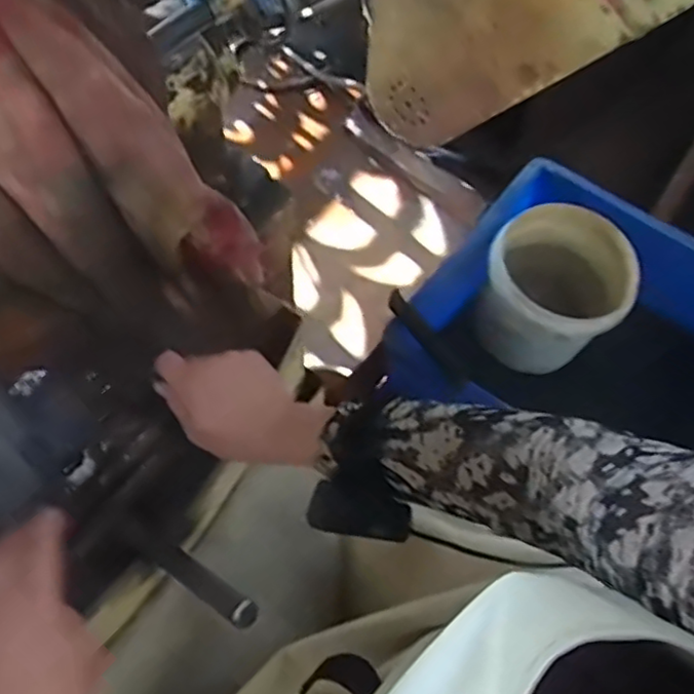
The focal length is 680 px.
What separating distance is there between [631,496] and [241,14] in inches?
31.74

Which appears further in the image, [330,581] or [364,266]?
[364,266]

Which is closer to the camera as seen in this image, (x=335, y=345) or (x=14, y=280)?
(x=14, y=280)

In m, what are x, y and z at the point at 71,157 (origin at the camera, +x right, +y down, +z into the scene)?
(-0.233, -0.160, 0.573)

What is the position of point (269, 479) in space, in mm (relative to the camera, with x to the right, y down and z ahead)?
(-76, 131, 666)

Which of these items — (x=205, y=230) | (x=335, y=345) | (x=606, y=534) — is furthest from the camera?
(x=335, y=345)

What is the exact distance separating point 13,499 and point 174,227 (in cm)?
32.8

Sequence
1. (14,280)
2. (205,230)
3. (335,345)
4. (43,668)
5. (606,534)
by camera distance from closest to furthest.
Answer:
(606,534) < (43,668) < (14,280) < (205,230) < (335,345)

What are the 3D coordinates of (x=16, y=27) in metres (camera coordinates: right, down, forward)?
(-0.254, -0.246, 0.523)

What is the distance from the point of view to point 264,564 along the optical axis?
0.662 m

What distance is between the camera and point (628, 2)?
113.3cm

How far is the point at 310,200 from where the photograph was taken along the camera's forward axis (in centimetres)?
181.7

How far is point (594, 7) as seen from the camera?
118.3 cm

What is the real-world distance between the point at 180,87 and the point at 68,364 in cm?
32.0

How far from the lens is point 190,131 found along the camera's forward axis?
794 millimetres

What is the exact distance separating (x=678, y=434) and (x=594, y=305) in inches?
9.13

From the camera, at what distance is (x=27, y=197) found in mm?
549

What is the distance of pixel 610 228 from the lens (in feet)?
2.504

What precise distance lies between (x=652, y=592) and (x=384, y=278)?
1.430m

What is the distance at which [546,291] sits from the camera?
2.890 feet

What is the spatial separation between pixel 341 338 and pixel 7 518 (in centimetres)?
102.3

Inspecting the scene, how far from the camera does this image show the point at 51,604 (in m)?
0.434

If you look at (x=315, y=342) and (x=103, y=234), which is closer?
(x=103, y=234)
